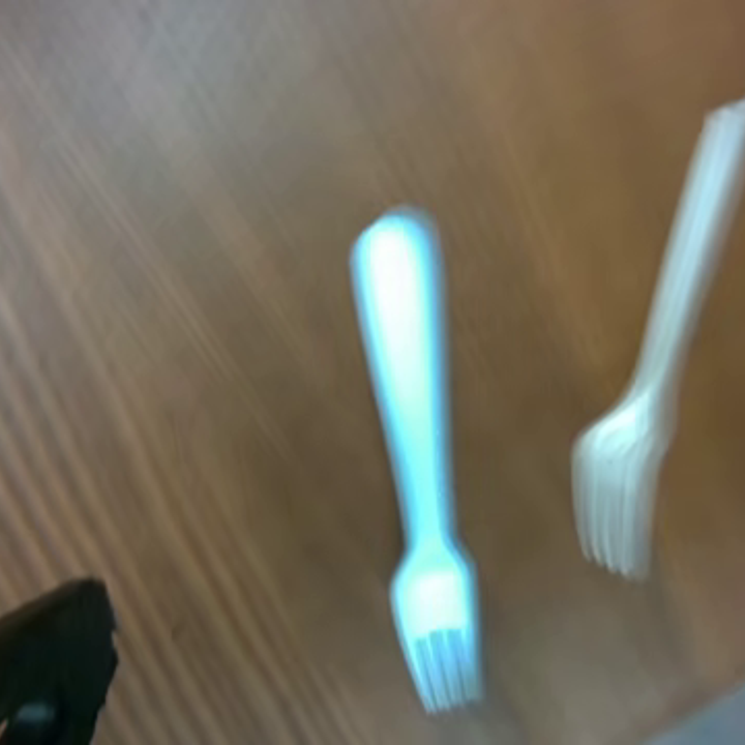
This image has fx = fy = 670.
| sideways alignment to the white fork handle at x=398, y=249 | 1.2 centimetres left |
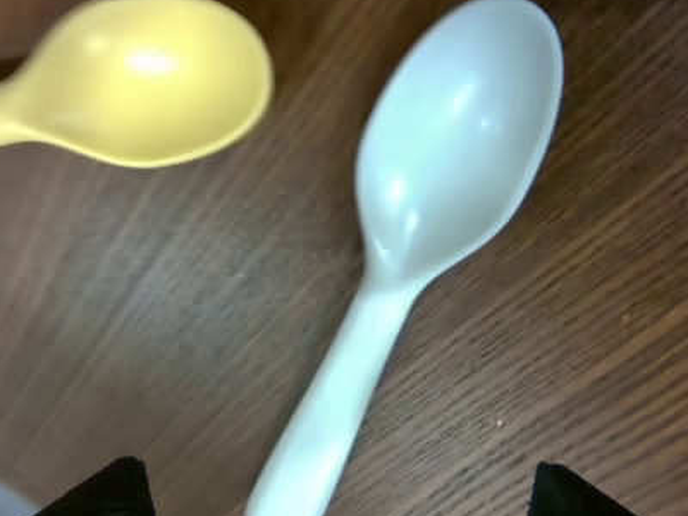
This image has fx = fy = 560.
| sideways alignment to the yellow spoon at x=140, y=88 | 4.0 centimetres left |
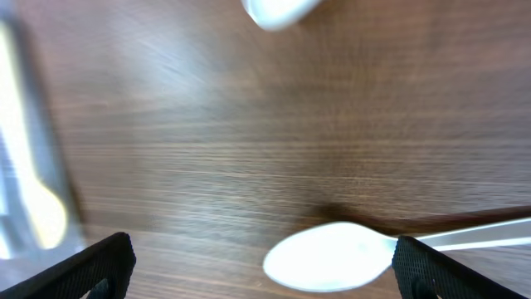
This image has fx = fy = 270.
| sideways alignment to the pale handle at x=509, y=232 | 10.7 centimetres right |
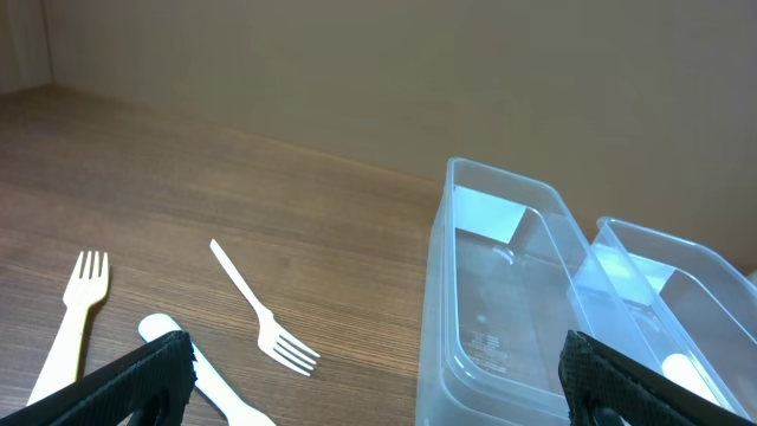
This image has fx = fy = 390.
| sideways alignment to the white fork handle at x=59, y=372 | 19.4 centimetres left |
